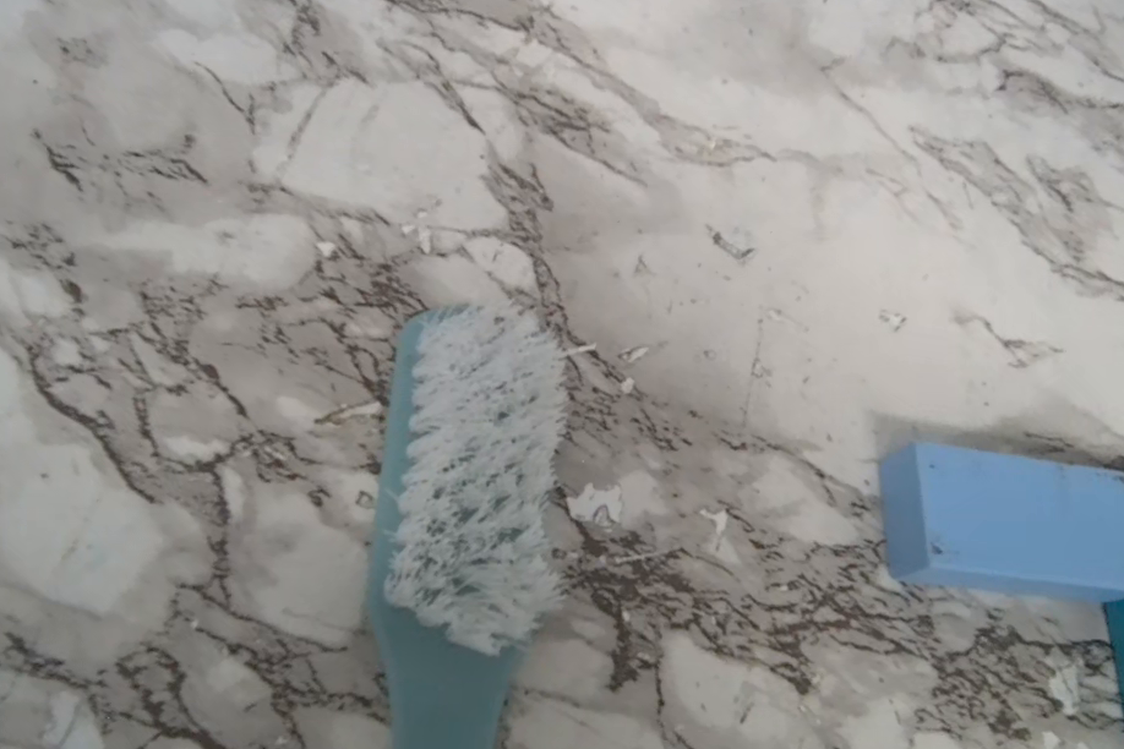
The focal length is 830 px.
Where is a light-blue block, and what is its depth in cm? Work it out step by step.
Position in the image: (1009, 524)
Edge pixels: (1008, 593), (1022, 456)
Span in pixels = √((1022 - 1008)² + (593 - 456)²) = 138 px
True span ≈ 3.1 cm
Depth = focal length × true span / span in pixels = 830 × 3.1 / 138 = 18.6 cm
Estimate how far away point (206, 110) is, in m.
0.195
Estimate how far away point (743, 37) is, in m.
0.249
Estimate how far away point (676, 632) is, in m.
0.180
